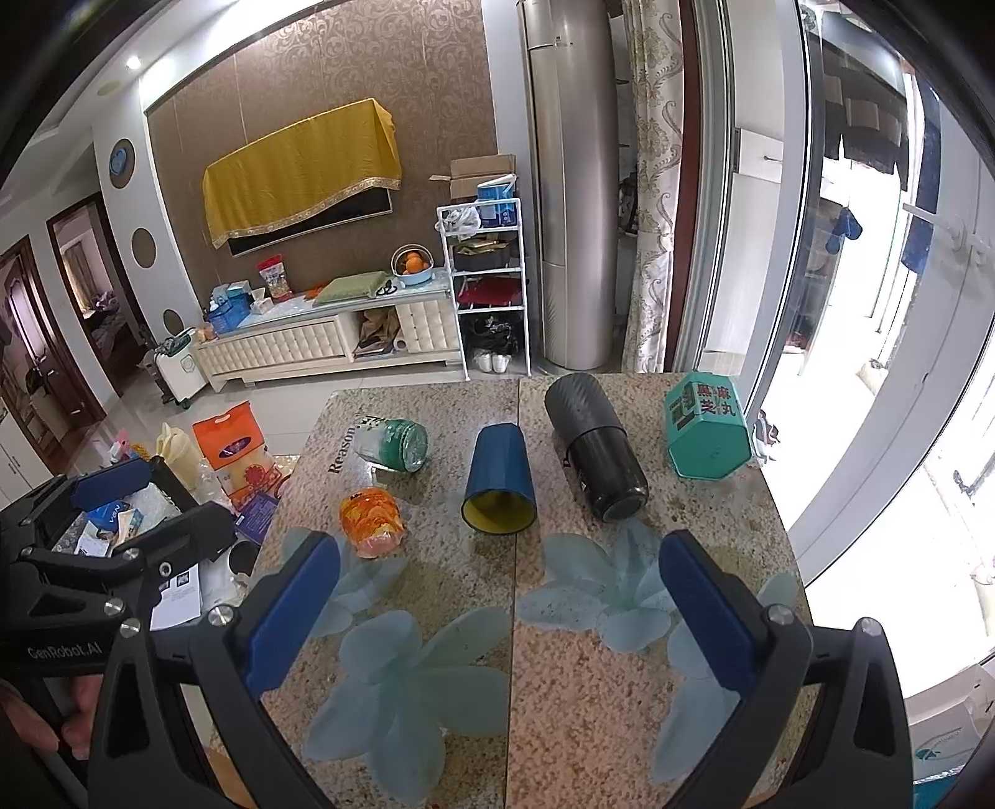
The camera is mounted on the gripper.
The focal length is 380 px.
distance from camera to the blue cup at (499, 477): 14.8 inches
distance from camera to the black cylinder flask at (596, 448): 15.6 inches
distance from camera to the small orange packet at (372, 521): 14.4 inches
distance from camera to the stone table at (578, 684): 11.1 inches
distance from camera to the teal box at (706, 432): 14.9 inches
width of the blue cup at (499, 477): 2.7 inches
